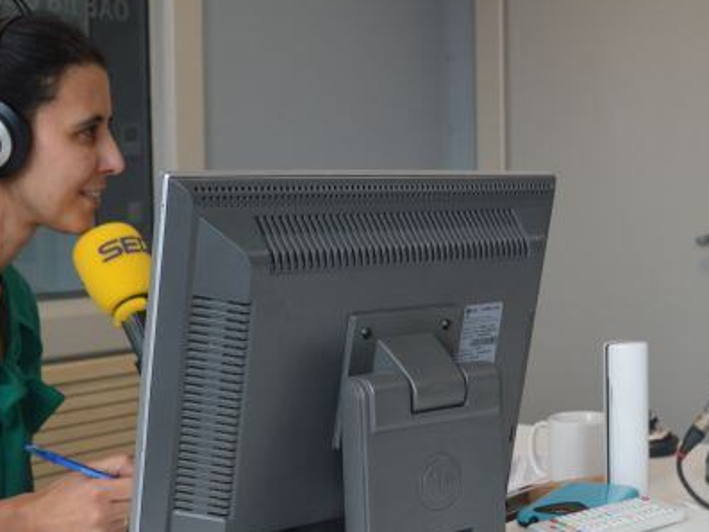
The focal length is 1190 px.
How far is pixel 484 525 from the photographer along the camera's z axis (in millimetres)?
1005

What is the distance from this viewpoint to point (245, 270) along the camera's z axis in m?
0.90

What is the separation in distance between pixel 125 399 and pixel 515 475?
1342mm

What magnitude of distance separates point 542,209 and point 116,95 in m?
2.02

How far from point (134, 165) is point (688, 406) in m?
1.65

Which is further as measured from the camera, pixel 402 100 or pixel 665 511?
pixel 402 100

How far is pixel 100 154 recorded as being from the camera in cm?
172

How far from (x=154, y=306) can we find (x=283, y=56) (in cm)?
247

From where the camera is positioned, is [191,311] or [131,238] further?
[131,238]

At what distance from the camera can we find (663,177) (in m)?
3.36

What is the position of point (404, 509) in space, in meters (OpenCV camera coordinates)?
(0.04, 0.19, 0.95)

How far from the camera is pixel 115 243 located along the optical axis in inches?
49.2

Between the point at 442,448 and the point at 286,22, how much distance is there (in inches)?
97.0

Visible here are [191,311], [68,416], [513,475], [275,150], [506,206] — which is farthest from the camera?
[275,150]

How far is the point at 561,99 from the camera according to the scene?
140 inches

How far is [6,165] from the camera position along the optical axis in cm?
160

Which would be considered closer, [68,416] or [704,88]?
[68,416]

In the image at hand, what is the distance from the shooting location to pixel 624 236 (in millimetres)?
3444

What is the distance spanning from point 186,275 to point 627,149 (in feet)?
8.93

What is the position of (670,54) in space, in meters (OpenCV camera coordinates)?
(0.90, -0.60, 3.33)

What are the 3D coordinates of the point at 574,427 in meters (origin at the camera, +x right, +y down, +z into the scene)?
(0.31, 0.23, 1.65)

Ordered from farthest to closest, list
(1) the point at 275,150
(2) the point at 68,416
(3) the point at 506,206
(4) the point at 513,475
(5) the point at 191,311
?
1. (1) the point at 275,150
2. (2) the point at 68,416
3. (4) the point at 513,475
4. (3) the point at 506,206
5. (5) the point at 191,311

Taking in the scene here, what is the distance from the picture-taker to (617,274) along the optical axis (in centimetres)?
346
